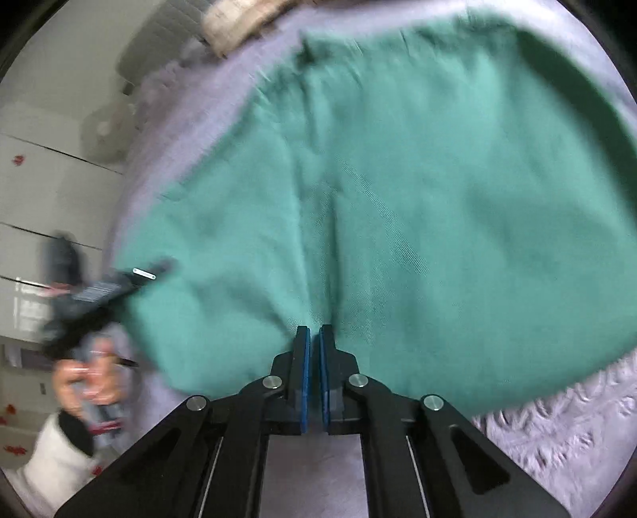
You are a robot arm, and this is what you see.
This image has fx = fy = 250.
what is distance of the surface at [374, 324] to the camera
Round it. -> 12 centimeters
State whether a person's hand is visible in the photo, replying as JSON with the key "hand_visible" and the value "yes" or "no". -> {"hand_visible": "yes"}
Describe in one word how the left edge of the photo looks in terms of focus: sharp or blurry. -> Blurry
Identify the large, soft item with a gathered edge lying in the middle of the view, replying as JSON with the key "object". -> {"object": "green garment"}
